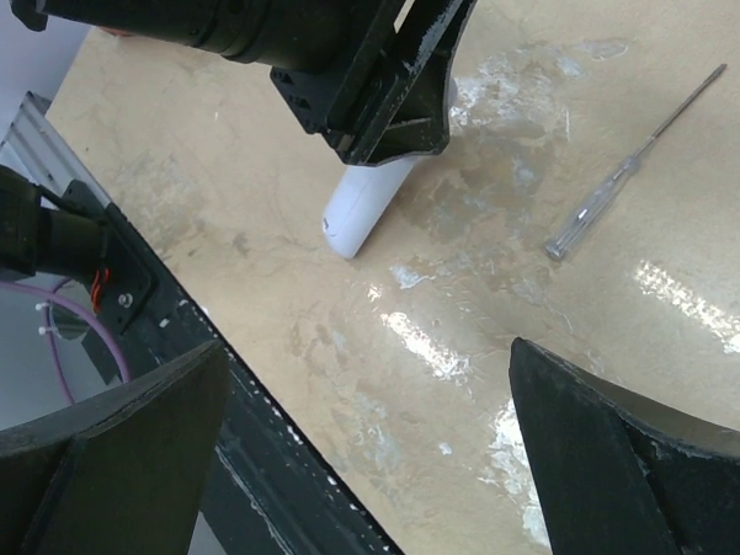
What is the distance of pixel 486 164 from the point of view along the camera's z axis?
0.32 metres

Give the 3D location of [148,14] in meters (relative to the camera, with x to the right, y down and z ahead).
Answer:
(-0.071, -0.084, 0.155)

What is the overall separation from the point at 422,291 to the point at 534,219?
0.09m

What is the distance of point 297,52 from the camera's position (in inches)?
7.57

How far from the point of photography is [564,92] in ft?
1.00

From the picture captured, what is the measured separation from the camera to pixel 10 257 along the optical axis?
1.290 feet

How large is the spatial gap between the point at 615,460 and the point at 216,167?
17.03 inches

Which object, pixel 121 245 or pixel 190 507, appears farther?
pixel 121 245

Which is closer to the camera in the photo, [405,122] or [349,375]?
[405,122]

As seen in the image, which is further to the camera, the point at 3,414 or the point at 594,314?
the point at 3,414

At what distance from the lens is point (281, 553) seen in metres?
0.34

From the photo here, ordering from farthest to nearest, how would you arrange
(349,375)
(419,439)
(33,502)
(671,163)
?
1. (349,375)
2. (419,439)
3. (671,163)
4. (33,502)

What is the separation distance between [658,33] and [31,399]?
0.66 meters

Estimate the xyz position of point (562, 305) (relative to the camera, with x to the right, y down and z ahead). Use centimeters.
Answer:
(11.4, 1.7, 28.6)

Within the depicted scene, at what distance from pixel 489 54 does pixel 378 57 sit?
0.16 m

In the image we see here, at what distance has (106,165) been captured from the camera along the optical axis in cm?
53.8

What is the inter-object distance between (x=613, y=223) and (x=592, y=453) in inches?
8.74

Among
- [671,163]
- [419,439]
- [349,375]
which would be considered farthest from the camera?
[349,375]

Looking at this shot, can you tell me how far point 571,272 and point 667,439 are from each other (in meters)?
0.23

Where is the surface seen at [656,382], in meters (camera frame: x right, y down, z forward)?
(0.155, 0.056, 0.257)

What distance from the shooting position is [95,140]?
55.6cm

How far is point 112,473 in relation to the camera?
0.270 ft

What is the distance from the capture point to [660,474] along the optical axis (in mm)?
70
